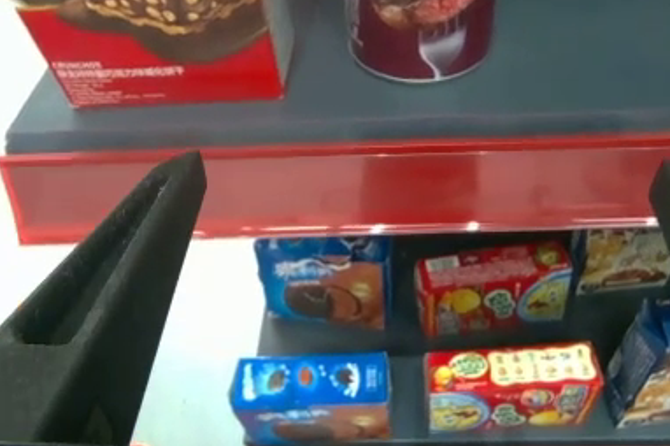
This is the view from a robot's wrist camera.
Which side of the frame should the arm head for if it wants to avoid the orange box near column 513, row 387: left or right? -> Left.
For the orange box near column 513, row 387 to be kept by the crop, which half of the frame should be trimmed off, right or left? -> Left.
